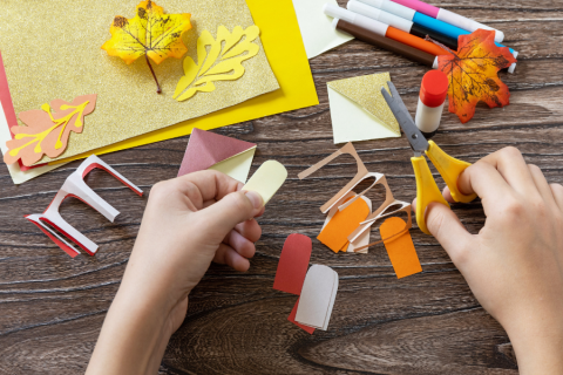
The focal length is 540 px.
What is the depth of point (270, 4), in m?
0.547
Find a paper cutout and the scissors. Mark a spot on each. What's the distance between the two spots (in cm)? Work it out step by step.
Paper cutout: pixel (83, 196), depth ≈ 49.4 cm
Scissors: pixel (421, 164), depth ≈ 42.4 cm
Offset in the image plane ≈ 29.0 cm
Depth offset = 49.4 − 42.4 = 7.0 cm
Straight-line distance = √(offset in the image plane² + depth offset²) = √(29.0² + 7.0²) = 29.8 cm
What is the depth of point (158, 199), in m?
0.428
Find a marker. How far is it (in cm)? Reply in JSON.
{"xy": [384, 28], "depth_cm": 51.2}
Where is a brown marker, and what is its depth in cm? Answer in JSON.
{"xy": [386, 42], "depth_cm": 51.3}
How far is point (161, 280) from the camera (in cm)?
40.8
